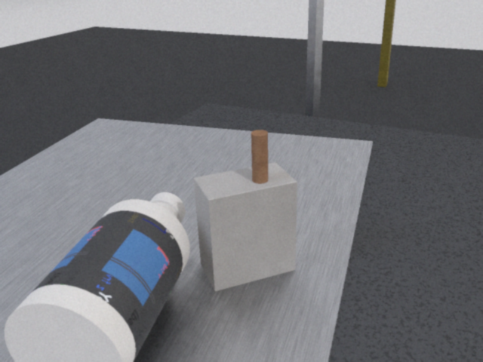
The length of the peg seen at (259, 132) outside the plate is 0.04 meters.
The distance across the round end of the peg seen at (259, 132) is 0.01 meters.
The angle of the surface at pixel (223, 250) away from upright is 0°.
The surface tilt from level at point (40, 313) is 90°.
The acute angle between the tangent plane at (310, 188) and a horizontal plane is 0°.
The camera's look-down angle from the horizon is 27°.
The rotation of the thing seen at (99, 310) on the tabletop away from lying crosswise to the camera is 77°.
